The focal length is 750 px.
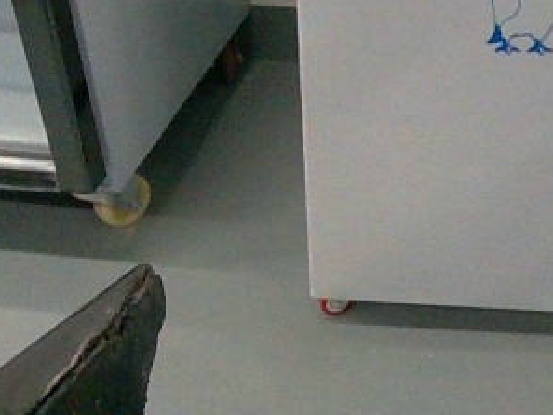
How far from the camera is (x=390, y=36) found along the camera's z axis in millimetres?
558

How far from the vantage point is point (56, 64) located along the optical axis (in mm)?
707

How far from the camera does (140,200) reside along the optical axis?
3.068 ft

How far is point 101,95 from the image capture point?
754 mm

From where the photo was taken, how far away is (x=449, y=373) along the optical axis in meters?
0.724

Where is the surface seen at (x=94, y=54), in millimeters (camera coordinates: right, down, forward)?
(-171, -146, 730)

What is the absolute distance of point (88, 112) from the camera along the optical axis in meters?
0.743

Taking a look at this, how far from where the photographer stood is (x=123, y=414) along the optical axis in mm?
95

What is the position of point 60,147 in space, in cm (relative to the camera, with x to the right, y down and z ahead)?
(-20.8, -6.0, 76.4)

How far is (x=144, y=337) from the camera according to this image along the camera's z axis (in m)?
0.099

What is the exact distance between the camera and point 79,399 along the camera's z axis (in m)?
0.084

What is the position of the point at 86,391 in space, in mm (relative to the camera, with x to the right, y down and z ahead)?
(-20, 19, 85)
